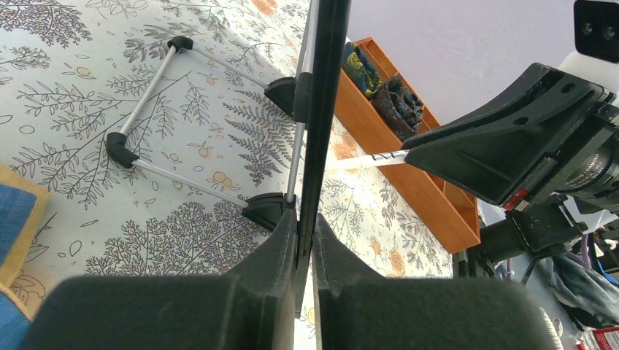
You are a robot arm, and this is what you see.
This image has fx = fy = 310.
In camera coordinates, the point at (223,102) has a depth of 309 millimetres.
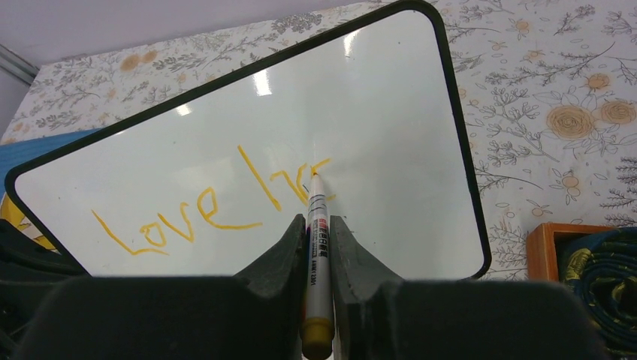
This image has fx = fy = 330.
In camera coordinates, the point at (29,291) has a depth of 238 millimetres.
